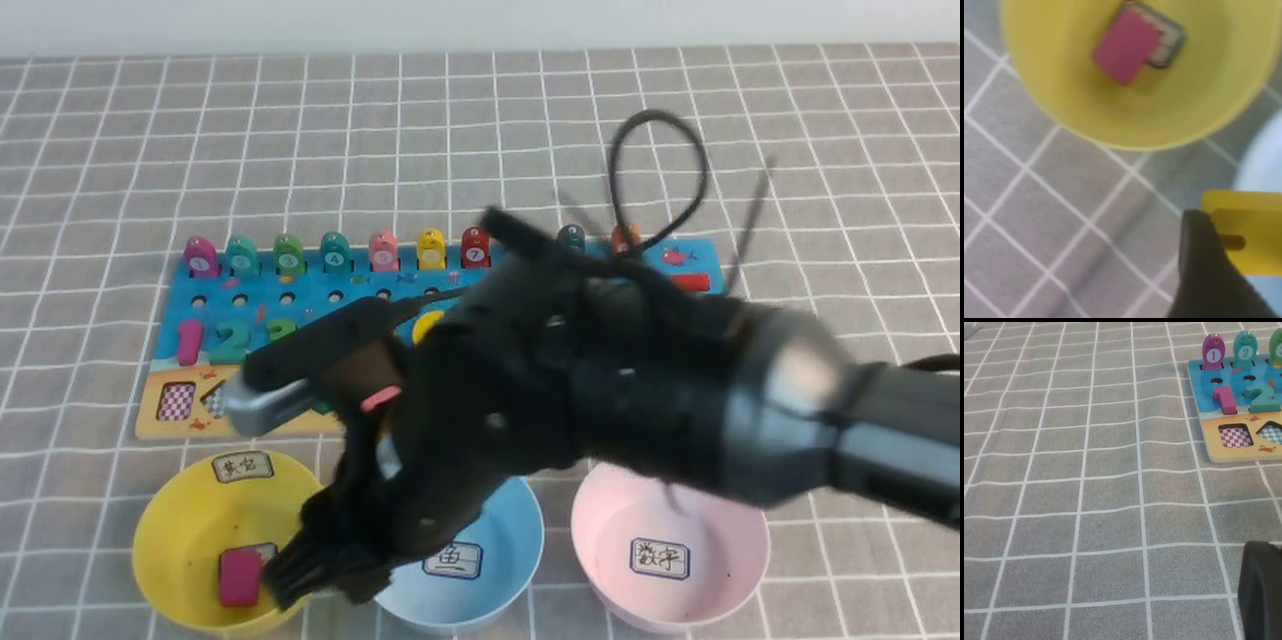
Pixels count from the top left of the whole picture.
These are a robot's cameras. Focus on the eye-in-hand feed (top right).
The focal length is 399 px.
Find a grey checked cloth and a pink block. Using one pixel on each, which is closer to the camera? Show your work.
Grey checked cloth: at (1004, 199), depth ≈ 23.3 cm
Pink block: at (1126, 46), depth ≈ 20.3 cm
Compare the depths: 20.3 < 23.3
Answer: pink block
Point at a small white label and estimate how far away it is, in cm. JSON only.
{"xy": [1166, 43], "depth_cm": 20.9}
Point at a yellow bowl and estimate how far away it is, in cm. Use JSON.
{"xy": [1143, 99], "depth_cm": 21.2}
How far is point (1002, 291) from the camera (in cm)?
23.5
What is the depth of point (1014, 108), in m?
0.229
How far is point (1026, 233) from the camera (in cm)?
23.1
